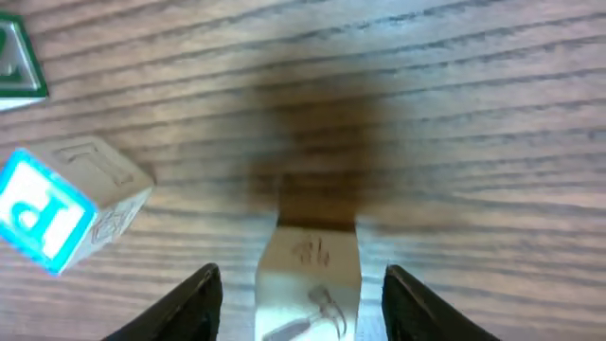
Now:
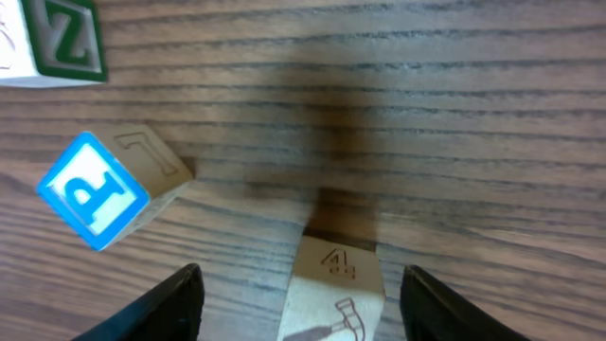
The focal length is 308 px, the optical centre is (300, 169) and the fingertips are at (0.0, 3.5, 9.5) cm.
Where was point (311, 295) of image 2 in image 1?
[283, 288]
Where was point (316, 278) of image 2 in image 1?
[286, 271]
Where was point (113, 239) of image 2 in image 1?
[70, 258]
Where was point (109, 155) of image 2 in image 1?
[48, 171]
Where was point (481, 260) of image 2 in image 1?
[470, 225]
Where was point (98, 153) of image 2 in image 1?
[36, 171]
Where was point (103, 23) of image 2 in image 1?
[33, 35]
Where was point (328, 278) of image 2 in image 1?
[298, 269]
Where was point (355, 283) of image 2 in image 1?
[328, 270]
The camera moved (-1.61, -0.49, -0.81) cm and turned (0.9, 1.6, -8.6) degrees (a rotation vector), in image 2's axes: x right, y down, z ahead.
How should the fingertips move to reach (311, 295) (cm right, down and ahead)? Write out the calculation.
Match in image 1: (283, 288)
Lens distortion: small
Corrected for the turn = (283, 288) rotated by (-0.9, -1.6, 8.6) degrees = (256, 289)
Disparity in x = 256 - 311 = -55 px
Pixels from centre = 256 - 300 = -44 px
Depth = (focal length × move right - pixels from centre × move ahead) / disparity = (308 × (-1.61) - (-44) × (-0.81)) / (-55) = (-495.88 - 35.64) / (-55) = -531.52 / (-55) = 9.7 cm
Right of the camera = (x - centre x) × depth / focal length = (311 - 300) × 9.7 / 308 = 0.3 cm
Down from the camera = (y - centre y) × depth / focal length = (295 - 169) × 9.7 / 308 = 4.0 cm
Offset = (right, down, depth) - fingertips = (0.3, 4.0, 9.7) - (0.0, 3.5, 9.5) = (0.3, 0.5, 0.2) cm
If I closed now, would that point be between the fingertips? yes
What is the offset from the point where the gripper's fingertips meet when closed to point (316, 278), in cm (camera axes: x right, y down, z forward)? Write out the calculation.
Match in image 1: (286, 271)
Lens distortion: small
Corrected for the turn = (286, 271) rotated by (-0.9, -1.6, 8.6) degrees = (262, 273)
Disparity in x = 262 - 316 = -54 px
Pixels from centre = 262 - 300 = -38 px
Depth = (focal length × move right - pixels from centre × move ahead) / disparity = (308 × (-1.61) - (-38) × (-0.81)) / (-54) = (-495.88 - 30.78) / (-54) = -526.66 / (-54) = 9.8 cm
Right of the camera = (x - centre x) × depth / focal length = (316 - 300) × 9.8 / 308 = 0.5 cm
Down from the camera = (y - centre y) × depth / focal length = (278 - 169) × 9.8 / 308 = 3.5 cm
Offset = (right, down, depth) - fingertips = (0.5, 3.5, 9.8) - (0.0, 3.5, 9.5) = (0.5, 0.0, 0.3) cm
If I closed now, would that point be between the fingertips? yes
